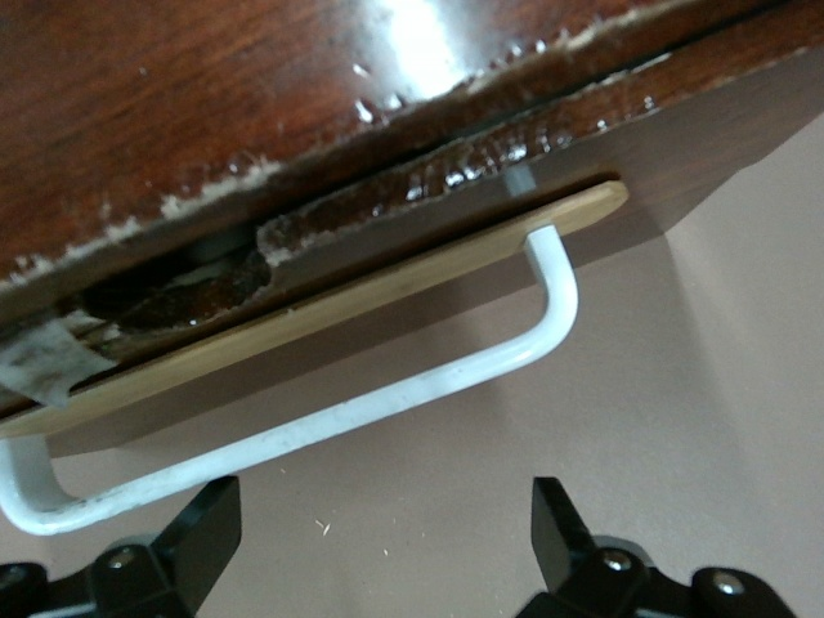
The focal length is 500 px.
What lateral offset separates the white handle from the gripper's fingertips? 9.2 cm to the left
